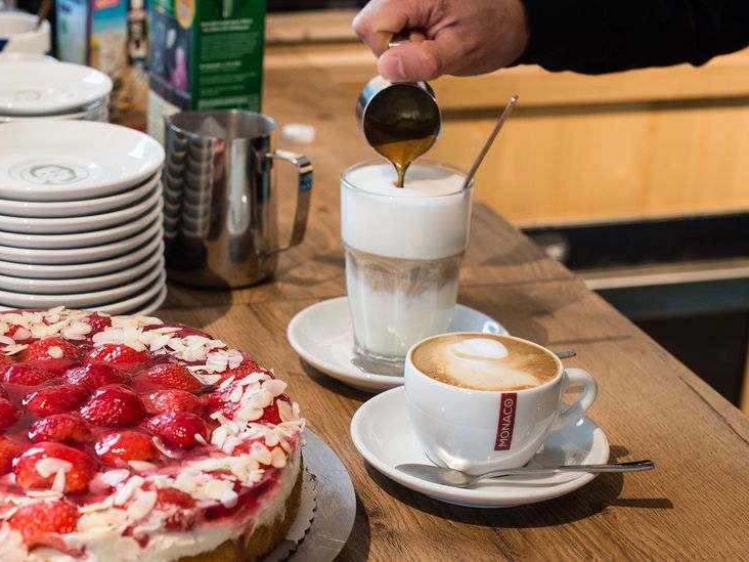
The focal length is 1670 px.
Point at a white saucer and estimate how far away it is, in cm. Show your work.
Pixel: (399, 447)
Edge pixels: (352, 439), (593, 474)
Size in pixels = √((593 - 352)² + (474 - 439)²) = 244 px
Real size ≈ 14.3 cm
Depth = focal length · real size / size in pixels = 1670 · 14.3 / 244 = 97.9 cm
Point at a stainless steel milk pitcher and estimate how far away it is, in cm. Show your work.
Pixel: (226, 198)
Edge pixels: (224, 112), (228, 286)
Size in pixels = √((228 - 224)² + (286 - 112)²) = 174 px
Real size ≈ 12.6 cm
Depth = focal length · real size / size in pixels = 1670 · 12.6 / 174 = 120.9 cm
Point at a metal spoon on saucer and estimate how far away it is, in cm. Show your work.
Pixel: (471, 480)
Edge pixels: (395, 468), (653, 466)
Size in pixels = √((653 - 395)² + (468 - 466)²) = 258 px
Real size ≈ 14.6 cm
Depth = focal length · real size / size in pixels = 1670 · 14.6 / 258 = 94.5 cm
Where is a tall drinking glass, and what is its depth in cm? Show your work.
Pixel: (401, 255)
Edge pixels: (387, 372), (413, 163)
Size in pixels = √((413 - 387)² + (372 - 163)²) = 211 px
Real size ≈ 13.6 cm
Depth = focal length · real size / size in pixels = 1670 · 13.6 / 211 = 107.6 cm
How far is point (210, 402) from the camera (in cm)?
93.3
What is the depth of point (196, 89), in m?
1.374
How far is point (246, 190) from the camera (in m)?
1.193
